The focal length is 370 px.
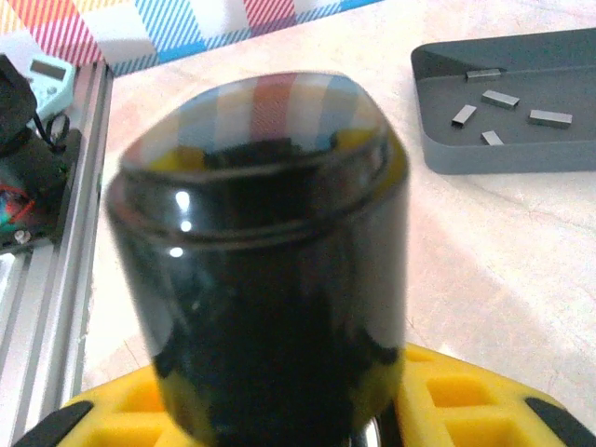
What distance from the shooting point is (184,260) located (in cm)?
4.4

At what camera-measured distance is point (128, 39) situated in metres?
0.625

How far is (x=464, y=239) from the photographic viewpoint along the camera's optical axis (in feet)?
1.002

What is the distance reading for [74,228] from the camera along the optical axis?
38.7cm

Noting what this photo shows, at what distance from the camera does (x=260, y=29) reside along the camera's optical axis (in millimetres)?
668

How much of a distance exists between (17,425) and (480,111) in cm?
50.6

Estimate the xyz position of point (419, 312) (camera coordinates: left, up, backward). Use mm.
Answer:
(-94, -66, -273)

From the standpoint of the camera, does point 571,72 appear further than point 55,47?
No

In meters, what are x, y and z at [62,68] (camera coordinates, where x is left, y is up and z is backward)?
(0.342, 0.232, -0.538)

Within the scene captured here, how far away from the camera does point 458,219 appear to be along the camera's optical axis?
31.9cm

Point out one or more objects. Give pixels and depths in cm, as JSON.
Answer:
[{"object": "dark grey tray", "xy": [521, 154], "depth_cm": 31.3}, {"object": "staples", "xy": [500, 98], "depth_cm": 39.2}]

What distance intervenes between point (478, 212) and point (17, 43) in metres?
0.723

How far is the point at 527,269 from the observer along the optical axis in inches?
11.03

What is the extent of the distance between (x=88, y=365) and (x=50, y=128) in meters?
0.349

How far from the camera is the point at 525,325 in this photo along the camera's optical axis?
25.5 cm

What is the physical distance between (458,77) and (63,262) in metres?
0.487

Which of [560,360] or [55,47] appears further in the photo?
[55,47]

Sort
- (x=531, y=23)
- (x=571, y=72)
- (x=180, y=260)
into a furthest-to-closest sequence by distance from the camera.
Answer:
1. (x=531, y=23)
2. (x=571, y=72)
3. (x=180, y=260)
